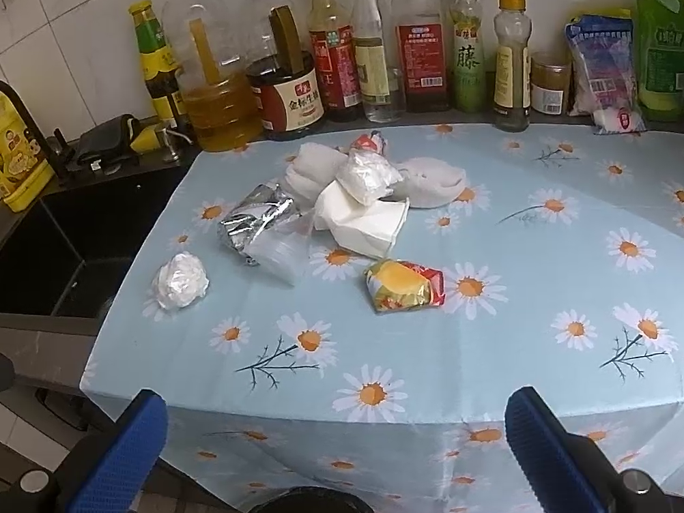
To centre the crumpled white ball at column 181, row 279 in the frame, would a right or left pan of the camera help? left
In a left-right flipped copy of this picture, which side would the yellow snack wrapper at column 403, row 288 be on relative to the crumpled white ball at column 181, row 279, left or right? left
